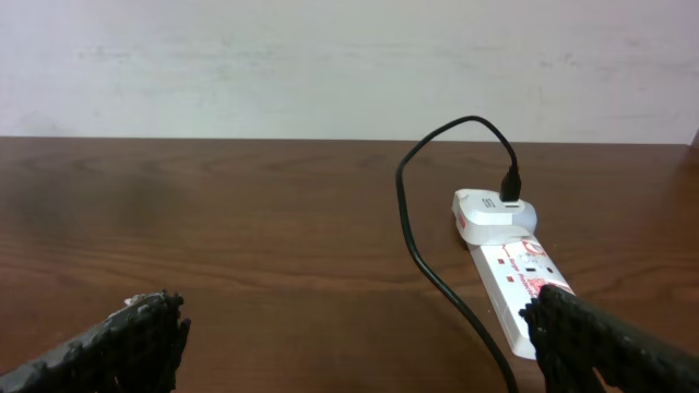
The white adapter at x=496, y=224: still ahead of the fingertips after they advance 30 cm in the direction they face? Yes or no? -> No
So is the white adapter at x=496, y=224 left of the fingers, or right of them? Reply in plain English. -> The side of the gripper that the white adapter at x=496, y=224 is on is the right.
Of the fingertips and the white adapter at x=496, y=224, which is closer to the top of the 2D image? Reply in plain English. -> The white adapter at x=496, y=224 is closer to the top edge than the fingertips.
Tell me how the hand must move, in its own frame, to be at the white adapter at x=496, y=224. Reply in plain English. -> Measured from the fingertips in the gripper's frame, the white adapter at x=496, y=224 lies 13.8 cm right, 9.0 cm down and 21.7 cm forward.
